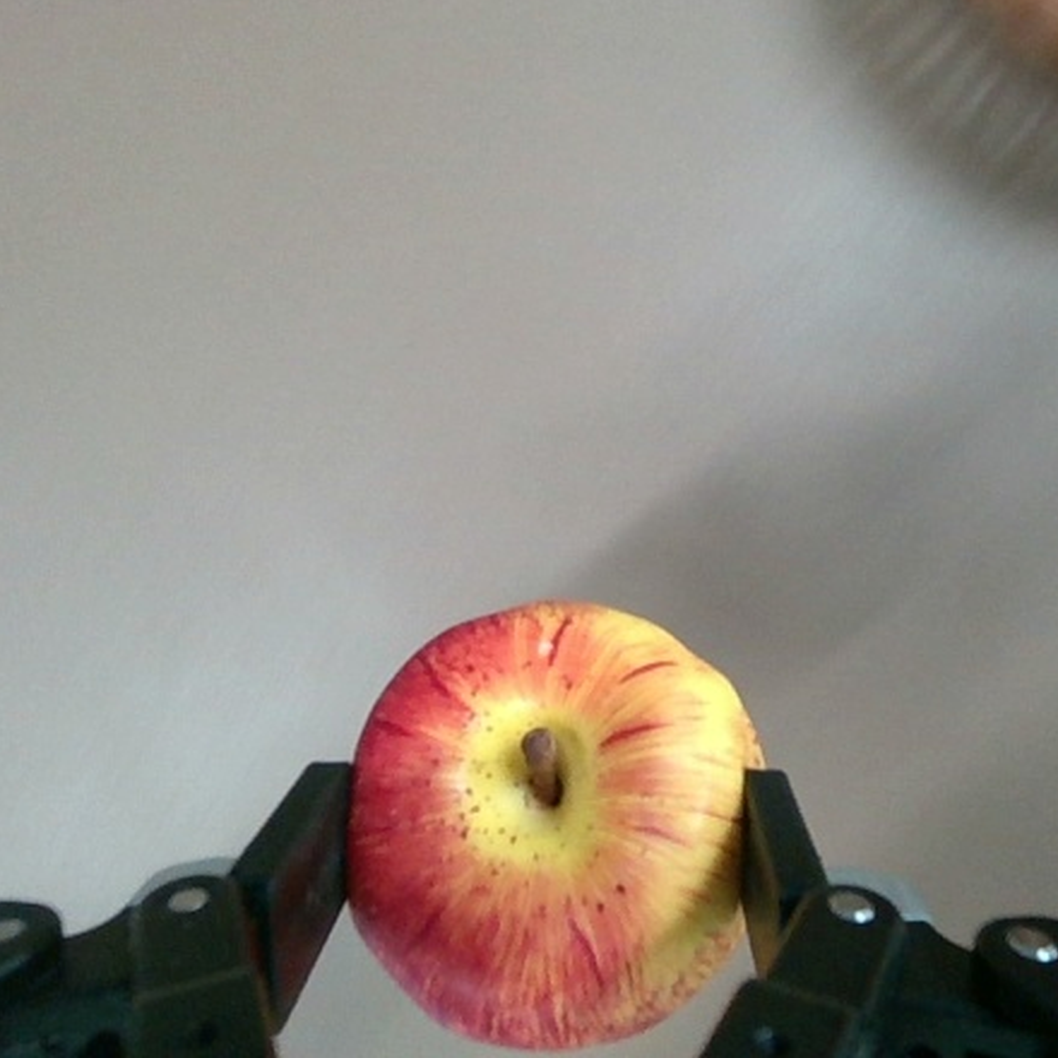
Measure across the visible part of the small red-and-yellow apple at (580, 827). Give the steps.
True span: about 6.0 cm
Endpoints: (352, 802), (739, 846)
Span in pixels = sqrt((739 - 352)^2 + (846 - 802)^2) = 389 px
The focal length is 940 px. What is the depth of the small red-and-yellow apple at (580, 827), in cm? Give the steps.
Distance from the camera = focal length * true span / span in pixels = 940 * 6.0 / 389 = 14.5 cm
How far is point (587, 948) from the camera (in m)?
0.131
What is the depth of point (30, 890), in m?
0.306
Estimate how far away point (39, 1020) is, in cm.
10.0
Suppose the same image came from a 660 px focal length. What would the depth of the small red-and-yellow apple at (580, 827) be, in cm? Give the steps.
Distance from the camera = focal length * true span / span in pixels = 660 * 6.0 / 389 = 10.2 cm
